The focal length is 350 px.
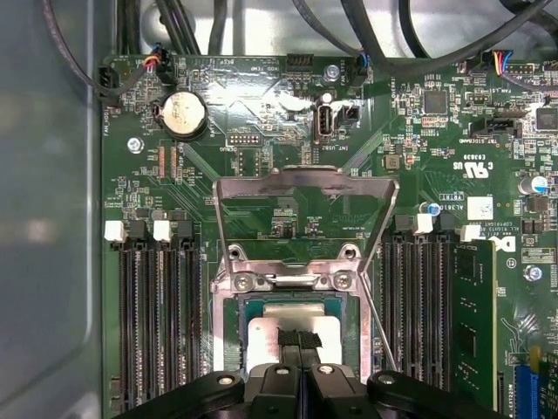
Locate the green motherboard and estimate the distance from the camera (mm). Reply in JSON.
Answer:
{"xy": [261, 113], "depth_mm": 169}

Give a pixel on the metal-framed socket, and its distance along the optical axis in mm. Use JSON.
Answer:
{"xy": [292, 282], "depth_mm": 163}

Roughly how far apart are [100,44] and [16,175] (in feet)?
0.29

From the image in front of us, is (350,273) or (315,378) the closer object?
(315,378)

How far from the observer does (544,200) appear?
0.560 ft

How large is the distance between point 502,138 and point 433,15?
77mm

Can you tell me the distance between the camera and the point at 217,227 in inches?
6.58

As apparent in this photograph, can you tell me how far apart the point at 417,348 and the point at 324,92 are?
5.26 inches

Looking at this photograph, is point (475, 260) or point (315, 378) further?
point (475, 260)

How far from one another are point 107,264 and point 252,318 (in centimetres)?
7.3

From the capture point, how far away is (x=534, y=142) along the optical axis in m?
0.17

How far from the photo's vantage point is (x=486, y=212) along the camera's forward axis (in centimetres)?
17.3

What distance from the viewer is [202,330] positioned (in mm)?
165

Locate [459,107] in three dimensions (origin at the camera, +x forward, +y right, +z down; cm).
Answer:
(17.3, 9.2, -5.4)

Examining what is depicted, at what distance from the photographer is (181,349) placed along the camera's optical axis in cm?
16.4

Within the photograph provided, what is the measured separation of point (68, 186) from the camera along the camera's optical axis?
143mm

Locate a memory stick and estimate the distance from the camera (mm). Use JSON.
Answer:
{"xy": [474, 322], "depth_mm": 150}

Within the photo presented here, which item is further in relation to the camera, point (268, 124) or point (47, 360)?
point (268, 124)

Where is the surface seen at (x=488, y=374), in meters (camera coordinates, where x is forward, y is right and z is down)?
(0.141, 0.087, 0.066)

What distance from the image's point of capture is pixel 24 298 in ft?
0.38

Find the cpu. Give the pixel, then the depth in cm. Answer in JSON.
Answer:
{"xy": [265, 335], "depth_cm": 15.8}
